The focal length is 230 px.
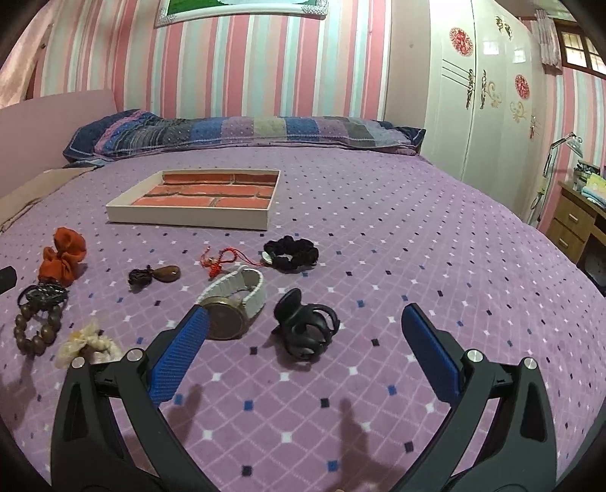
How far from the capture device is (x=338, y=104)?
1566 mm

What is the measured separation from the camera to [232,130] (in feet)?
3.372

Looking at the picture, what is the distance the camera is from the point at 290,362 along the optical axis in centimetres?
16.7

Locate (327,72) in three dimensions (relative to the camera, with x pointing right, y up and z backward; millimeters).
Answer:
(192, 1266, -1423)

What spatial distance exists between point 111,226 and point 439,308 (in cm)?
53.8

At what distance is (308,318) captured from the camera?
16.9cm

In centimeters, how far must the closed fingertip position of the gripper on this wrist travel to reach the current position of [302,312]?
4.9

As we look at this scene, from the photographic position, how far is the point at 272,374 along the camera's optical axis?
0.156 metres

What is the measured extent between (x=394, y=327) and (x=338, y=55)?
6.207ft

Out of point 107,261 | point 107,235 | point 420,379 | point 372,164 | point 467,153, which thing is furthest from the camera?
point 467,153

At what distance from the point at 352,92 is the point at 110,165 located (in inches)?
66.65

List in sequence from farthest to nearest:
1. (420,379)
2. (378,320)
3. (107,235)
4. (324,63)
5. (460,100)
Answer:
(324,63) → (460,100) → (107,235) → (378,320) → (420,379)

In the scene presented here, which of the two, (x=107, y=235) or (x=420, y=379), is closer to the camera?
(x=420, y=379)

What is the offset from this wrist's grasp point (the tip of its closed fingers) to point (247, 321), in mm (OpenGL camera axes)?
(-47, -31, -56)

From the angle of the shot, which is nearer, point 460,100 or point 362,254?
point 362,254

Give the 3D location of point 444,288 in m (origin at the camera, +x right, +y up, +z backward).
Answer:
(0.177, -0.059, -0.248)

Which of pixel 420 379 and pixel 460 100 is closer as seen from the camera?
pixel 420 379

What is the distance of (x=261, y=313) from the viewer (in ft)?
0.693

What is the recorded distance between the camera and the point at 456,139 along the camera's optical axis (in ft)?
3.840

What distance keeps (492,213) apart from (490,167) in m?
1.228

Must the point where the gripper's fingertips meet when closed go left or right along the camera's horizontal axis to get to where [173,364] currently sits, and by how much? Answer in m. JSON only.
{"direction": "left", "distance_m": 0.049}

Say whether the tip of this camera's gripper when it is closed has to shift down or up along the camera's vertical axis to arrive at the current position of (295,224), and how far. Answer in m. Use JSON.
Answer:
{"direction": "up", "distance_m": 0.064}

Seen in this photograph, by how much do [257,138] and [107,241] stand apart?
91.3cm

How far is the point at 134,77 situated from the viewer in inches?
45.88

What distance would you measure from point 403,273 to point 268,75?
1726 millimetres

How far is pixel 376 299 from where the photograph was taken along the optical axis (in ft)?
0.778

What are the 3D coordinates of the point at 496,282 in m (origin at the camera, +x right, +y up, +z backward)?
(0.288, -0.061, -0.255)
